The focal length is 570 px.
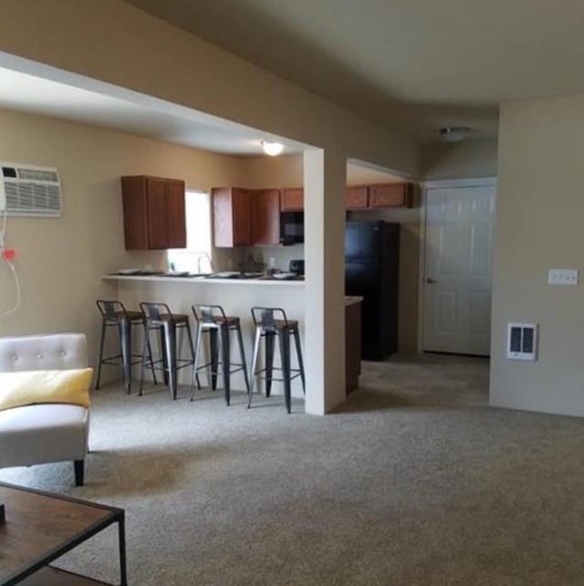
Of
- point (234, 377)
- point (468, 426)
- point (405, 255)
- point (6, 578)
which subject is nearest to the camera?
point (6, 578)

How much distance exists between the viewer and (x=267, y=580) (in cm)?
245

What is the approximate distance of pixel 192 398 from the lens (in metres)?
5.11

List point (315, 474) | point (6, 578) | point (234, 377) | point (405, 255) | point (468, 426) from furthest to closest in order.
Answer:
point (405, 255)
point (234, 377)
point (468, 426)
point (315, 474)
point (6, 578)

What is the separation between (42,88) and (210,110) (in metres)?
1.60

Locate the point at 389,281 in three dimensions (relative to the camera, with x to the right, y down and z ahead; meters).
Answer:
(1.17, -0.14, 6.88)

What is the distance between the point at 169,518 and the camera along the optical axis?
2.97 meters

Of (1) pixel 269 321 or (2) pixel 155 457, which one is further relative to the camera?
(1) pixel 269 321

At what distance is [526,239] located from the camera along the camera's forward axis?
183 inches

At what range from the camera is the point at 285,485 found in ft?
11.0

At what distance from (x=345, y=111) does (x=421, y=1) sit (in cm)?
227

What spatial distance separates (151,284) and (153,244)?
1.46 feet

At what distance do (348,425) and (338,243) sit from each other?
1.50m

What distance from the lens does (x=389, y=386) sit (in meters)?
5.56

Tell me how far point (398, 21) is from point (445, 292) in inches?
181

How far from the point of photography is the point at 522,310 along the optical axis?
471cm

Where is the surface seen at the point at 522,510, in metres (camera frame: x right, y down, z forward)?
(1.23, 1.16, 3.04)

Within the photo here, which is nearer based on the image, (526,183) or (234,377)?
(526,183)

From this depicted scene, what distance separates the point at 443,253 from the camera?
275 inches

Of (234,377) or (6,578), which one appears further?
(234,377)

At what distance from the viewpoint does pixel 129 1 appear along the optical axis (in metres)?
2.58

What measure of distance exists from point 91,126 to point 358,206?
10.5ft

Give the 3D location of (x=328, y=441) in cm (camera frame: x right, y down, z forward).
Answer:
(26, 105, 407)
